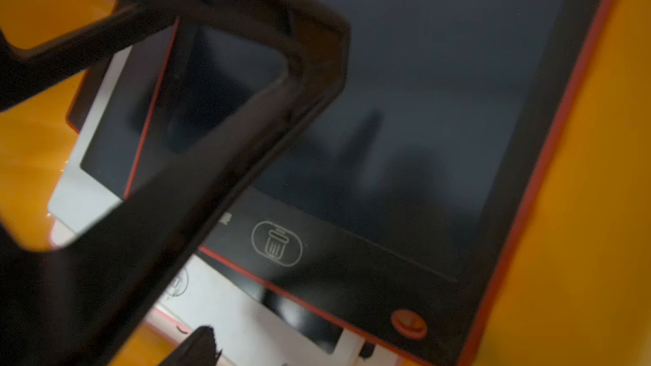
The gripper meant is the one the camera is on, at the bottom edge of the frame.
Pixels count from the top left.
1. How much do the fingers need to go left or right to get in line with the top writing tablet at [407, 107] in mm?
right 20 millimetres
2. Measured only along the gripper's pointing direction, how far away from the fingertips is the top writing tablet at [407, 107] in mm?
around 31 millimetres
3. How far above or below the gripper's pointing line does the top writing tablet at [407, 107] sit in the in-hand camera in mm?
up 67 millimetres
